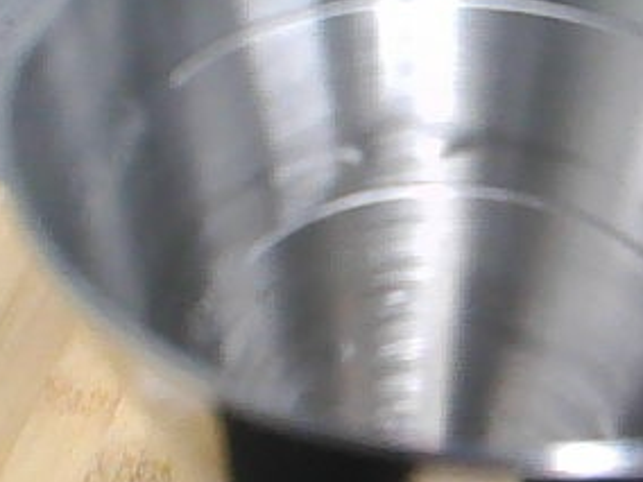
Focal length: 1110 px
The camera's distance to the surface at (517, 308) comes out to 12 centimeters.
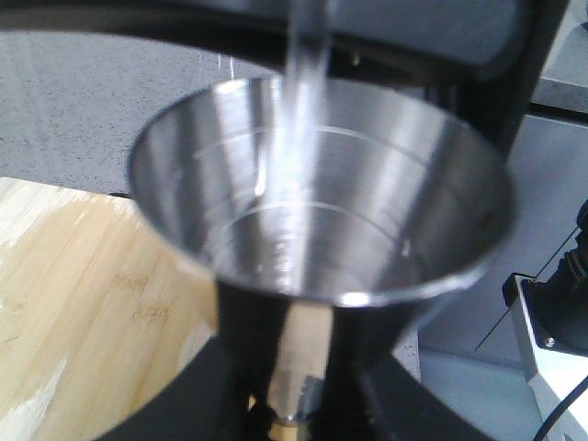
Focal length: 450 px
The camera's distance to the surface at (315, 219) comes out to 12 centimeters.
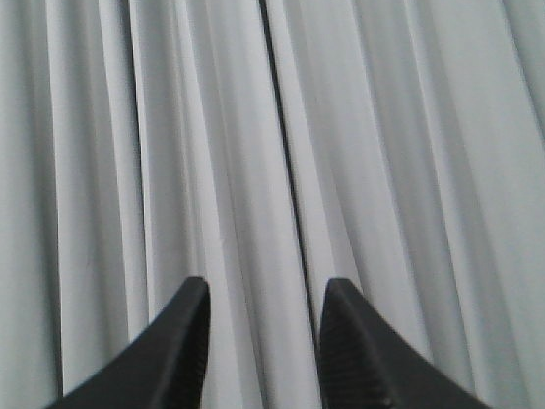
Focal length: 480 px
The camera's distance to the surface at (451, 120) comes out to 84 centimeters.
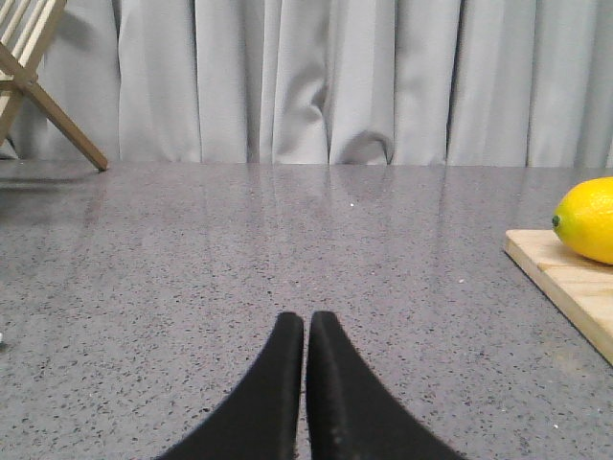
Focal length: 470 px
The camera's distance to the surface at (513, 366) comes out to 26 centimeters.
